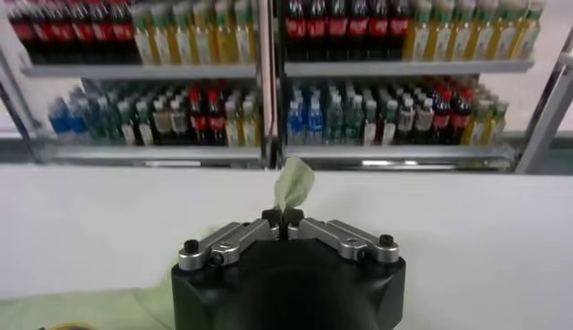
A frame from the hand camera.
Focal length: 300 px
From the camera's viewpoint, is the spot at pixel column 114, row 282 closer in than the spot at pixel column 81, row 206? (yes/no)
yes
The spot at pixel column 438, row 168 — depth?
About 118.3 cm from the camera.
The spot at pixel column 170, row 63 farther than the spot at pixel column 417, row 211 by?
Looks like 80.0 cm.
